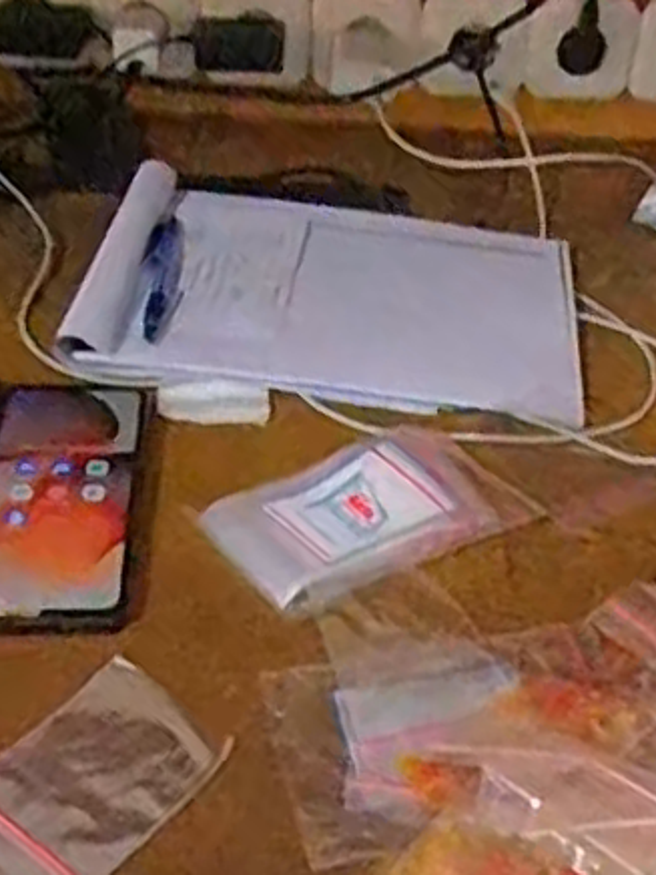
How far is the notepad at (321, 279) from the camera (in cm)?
76.3
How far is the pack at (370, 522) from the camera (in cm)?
59.2
